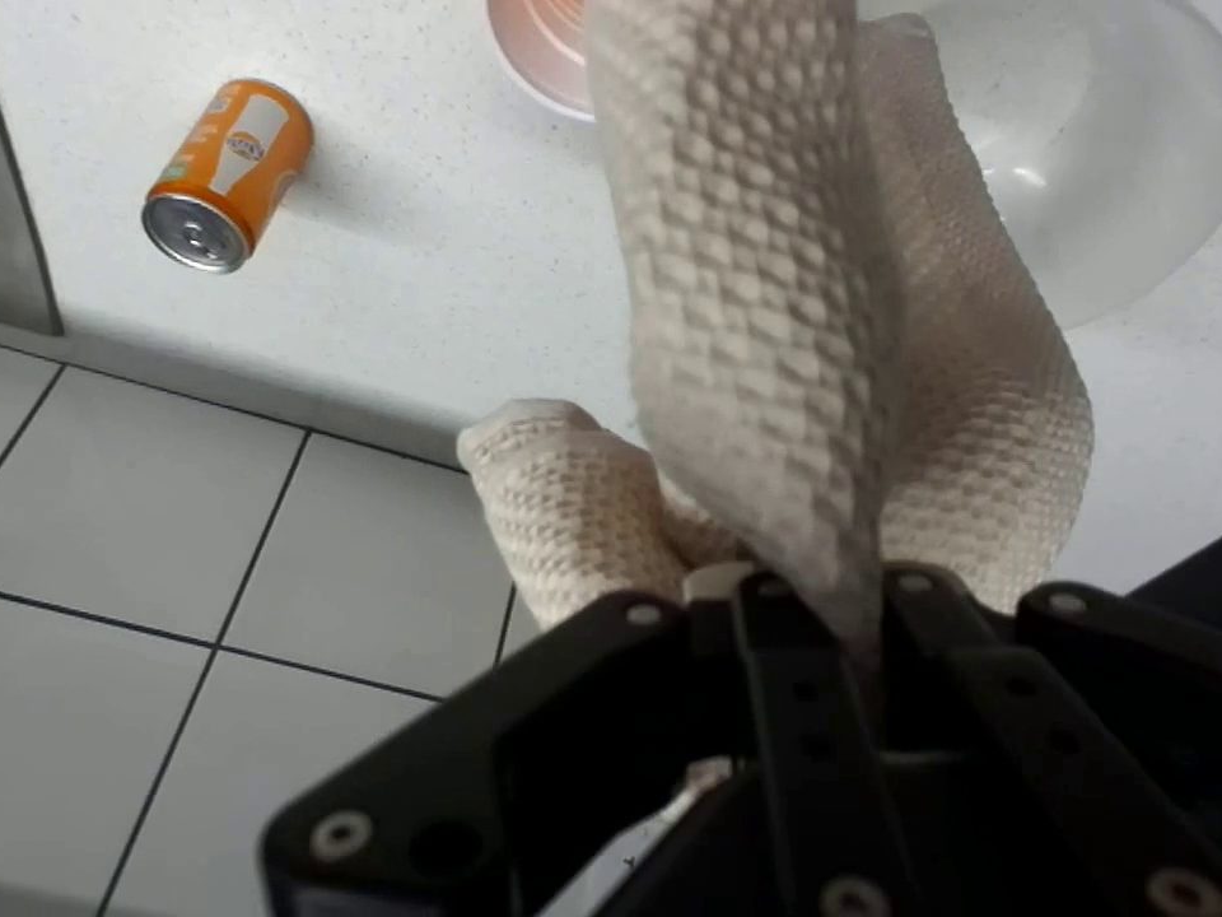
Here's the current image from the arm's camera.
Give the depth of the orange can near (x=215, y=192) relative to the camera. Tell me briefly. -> 0.480 m from the camera.
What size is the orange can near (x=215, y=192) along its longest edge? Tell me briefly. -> close to 0.115 m
